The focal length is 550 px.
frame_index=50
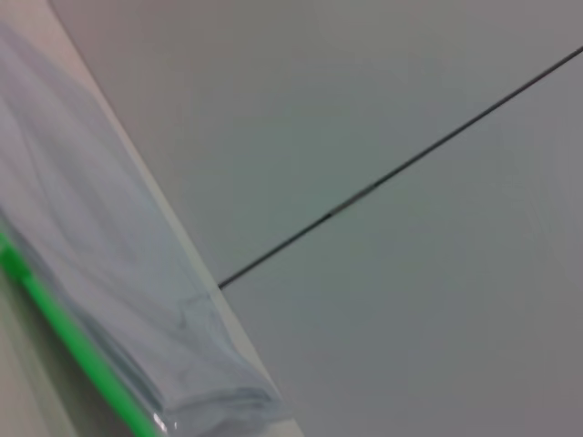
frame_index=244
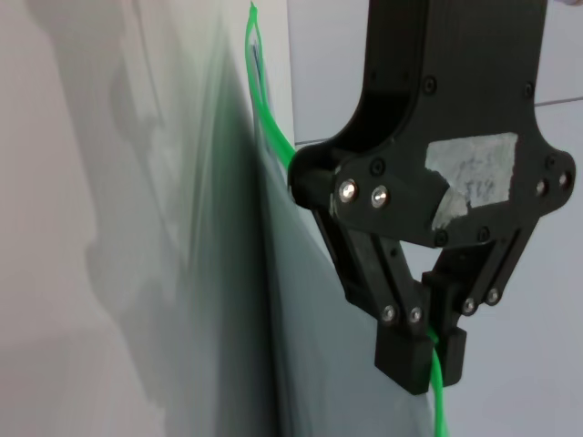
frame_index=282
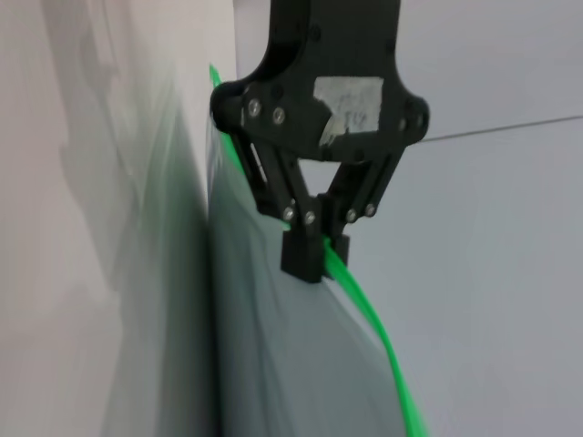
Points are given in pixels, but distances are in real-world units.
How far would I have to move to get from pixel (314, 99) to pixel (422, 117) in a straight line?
Roughly 3.6 cm
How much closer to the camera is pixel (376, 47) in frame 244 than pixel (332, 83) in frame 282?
3.5 cm
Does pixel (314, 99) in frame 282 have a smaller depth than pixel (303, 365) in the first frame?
Yes
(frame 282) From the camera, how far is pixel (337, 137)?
Roughly 15.2 cm
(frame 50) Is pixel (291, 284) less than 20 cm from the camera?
No
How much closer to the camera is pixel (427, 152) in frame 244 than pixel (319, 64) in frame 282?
3.7 cm
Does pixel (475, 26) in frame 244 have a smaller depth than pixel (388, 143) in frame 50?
Yes
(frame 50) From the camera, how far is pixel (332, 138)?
Roughly 46.0 cm
